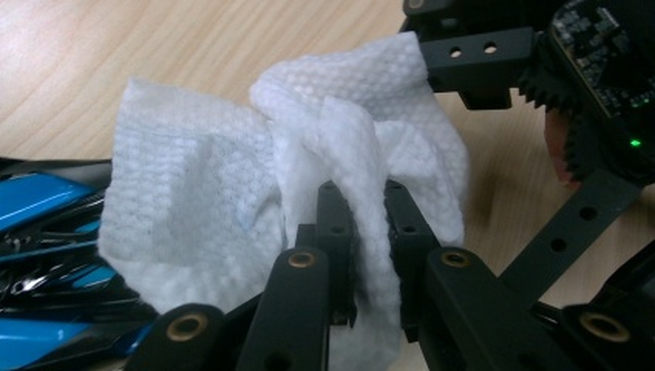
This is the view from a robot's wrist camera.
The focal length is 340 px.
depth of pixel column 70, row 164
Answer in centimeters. 10.5 cm
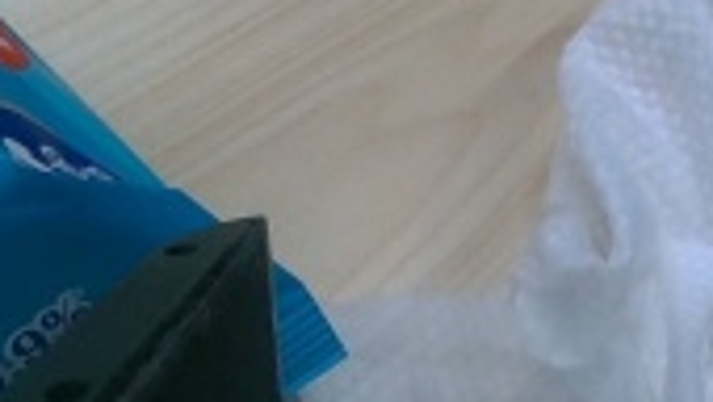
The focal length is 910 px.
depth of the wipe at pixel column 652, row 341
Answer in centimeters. 14.1 cm
